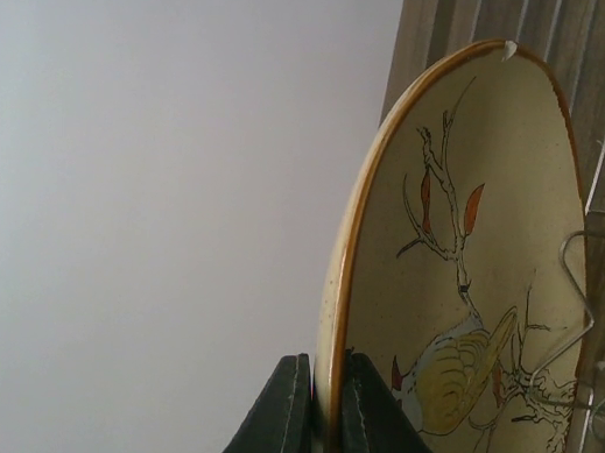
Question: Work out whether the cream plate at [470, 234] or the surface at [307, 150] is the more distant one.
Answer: the surface at [307, 150]

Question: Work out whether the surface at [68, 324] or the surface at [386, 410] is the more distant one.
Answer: the surface at [68, 324]

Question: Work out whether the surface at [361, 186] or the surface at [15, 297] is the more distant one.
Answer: the surface at [15, 297]

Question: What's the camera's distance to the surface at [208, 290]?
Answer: 56.2 centimeters

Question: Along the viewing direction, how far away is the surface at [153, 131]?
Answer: 51.0 centimeters

